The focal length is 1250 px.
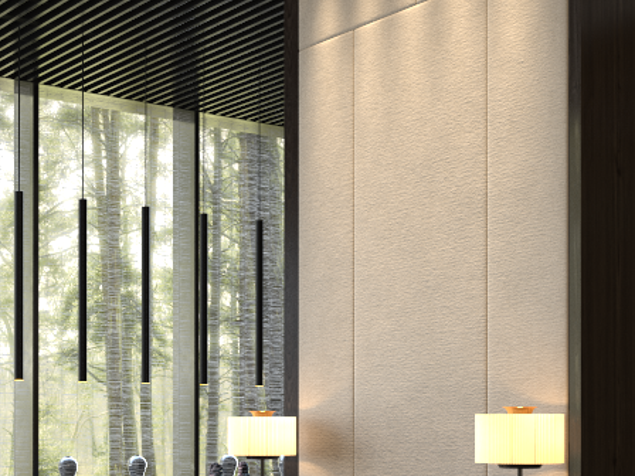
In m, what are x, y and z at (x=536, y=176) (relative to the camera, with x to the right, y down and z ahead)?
(0.98, -0.27, 5.81)

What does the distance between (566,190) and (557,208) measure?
9 cm

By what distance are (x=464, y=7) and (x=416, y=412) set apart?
197 centimetres

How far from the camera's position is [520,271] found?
5823 mm

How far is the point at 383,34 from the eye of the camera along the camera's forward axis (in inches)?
265

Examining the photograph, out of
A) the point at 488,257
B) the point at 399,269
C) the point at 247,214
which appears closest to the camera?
the point at 488,257

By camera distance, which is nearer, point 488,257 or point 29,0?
point 488,257

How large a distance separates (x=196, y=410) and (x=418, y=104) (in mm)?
4769

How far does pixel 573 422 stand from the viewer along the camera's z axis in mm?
5482

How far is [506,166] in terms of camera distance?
19.6 ft

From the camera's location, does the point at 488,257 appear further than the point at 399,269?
No

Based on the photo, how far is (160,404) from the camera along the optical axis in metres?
10.3

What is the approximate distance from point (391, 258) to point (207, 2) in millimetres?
2618

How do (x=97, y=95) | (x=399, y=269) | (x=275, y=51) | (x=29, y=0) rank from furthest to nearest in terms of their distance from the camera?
1. (x=97, y=95)
2. (x=275, y=51)
3. (x=29, y=0)
4. (x=399, y=269)

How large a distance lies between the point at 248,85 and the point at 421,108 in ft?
12.5

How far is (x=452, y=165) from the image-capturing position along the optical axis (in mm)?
6242

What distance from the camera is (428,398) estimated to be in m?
6.20

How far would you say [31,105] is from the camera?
990 cm

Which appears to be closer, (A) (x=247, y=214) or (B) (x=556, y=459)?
(B) (x=556, y=459)

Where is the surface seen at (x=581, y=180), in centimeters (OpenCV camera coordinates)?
(114, -24, 559)

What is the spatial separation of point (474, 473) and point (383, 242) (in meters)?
1.34

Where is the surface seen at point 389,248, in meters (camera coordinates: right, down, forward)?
(0.37, 0.06, 6.54)

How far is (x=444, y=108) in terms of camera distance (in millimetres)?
6327
